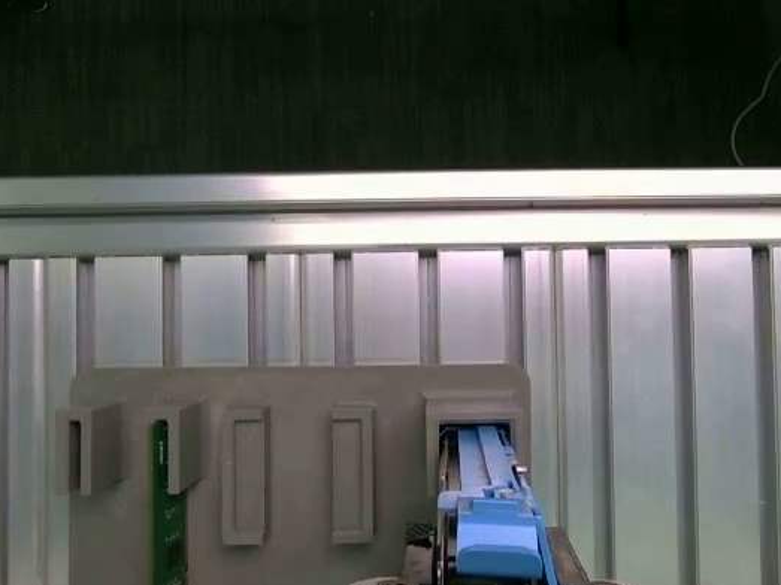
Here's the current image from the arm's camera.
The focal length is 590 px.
The grey holder block at x=351, y=420 measures 1.8 centimeters across.
The grey holder block at x=351, y=420 is at a depth of 25.6 centimeters.
A ruler laid along the grey holder block at x=351, y=420 would read about 6.0 centimeters.
